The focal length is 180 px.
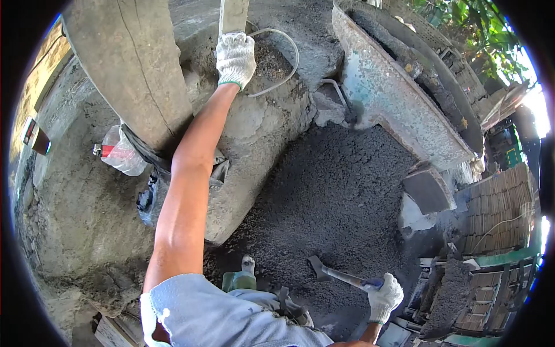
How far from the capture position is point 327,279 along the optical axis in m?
1.14

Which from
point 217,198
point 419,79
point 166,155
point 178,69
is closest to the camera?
point 178,69

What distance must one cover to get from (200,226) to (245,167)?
611 mm

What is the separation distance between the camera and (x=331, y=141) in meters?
0.93

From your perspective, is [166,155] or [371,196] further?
[371,196]

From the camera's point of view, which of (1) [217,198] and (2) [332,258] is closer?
(1) [217,198]

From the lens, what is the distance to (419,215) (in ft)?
3.52

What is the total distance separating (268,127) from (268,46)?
1.331 ft

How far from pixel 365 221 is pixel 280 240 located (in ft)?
1.84

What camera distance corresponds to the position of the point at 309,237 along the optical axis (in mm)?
1035

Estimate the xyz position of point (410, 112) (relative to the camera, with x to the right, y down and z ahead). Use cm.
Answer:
(56.8, -28.0, 58.9)

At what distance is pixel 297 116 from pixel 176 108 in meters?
0.73

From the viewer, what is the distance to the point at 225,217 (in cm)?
80.0

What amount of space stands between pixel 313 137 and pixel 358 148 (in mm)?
289

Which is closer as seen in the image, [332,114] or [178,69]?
[178,69]

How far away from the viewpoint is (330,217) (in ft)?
3.08

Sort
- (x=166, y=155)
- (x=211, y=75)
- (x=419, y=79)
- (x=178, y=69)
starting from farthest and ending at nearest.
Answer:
(x=419, y=79) > (x=211, y=75) > (x=166, y=155) > (x=178, y=69)

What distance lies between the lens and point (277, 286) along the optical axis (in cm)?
118.3

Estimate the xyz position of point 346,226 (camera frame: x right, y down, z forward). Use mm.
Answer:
(375, 290, 945)

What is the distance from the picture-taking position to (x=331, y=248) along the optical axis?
1045mm

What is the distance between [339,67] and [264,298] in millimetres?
1072

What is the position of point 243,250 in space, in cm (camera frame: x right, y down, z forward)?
(-27.1, 54.0, 119.1)

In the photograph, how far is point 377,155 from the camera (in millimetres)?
778
